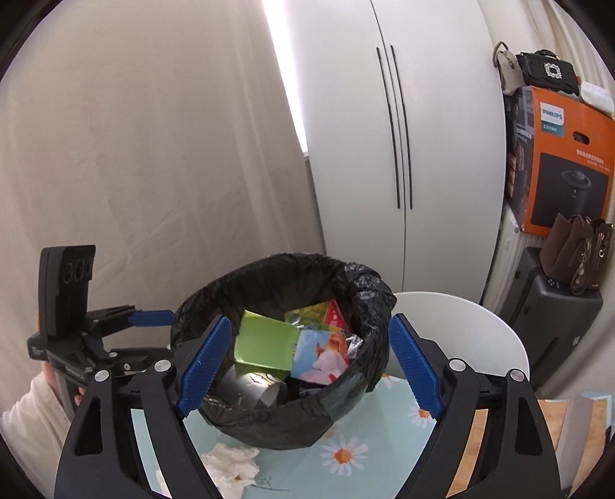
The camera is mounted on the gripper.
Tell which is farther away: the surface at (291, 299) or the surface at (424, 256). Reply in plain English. Between the surface at (291, 299) and the surface at (424, 256), the more distant from the lens is the surface at (424, 256).
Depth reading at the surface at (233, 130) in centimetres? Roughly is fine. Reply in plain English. In this image, the depth of the surface at (233, 130) is roughly 77 centimeters.
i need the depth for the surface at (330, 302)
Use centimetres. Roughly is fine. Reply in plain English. From the viewpoint of this photo, the surface at (330, 302) is 34 centimeters away.
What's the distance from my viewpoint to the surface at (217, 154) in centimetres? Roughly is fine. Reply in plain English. The picture puts the surface at (217, 154) at a depth of 74 centimeters.
